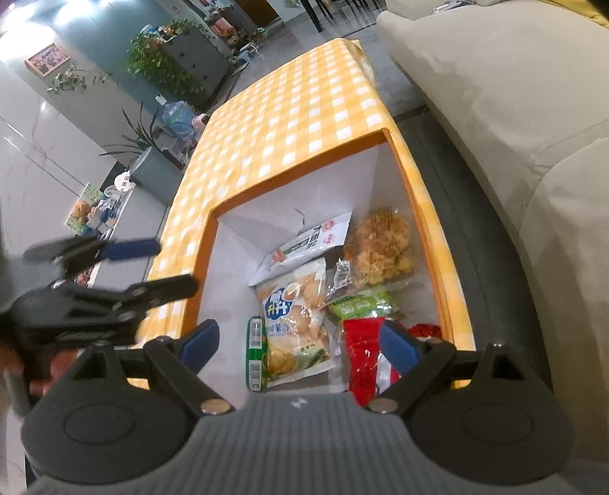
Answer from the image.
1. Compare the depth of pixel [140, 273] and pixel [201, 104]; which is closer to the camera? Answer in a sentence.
Between pixel [140, 273] and pixel [201, 104], the one that comes first in depth is pixel [140, 273].
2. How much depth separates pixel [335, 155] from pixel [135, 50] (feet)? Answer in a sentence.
Depth-wise, pixel [135, 50] exceeds pixel [335, 155] by 5.7 feet.
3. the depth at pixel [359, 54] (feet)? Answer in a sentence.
Judging by eye, pixel [359, 54] is 2.4 feet from the camera.
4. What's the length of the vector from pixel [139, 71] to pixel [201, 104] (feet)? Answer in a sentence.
The 3D distance between pixel [139, 71] and pixel [201, 104] comes to 2.7 feet.
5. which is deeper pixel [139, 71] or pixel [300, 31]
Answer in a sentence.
Of the two, pixel [139, 71] and pixel [300, 31], the farther is pixel [300, 31].
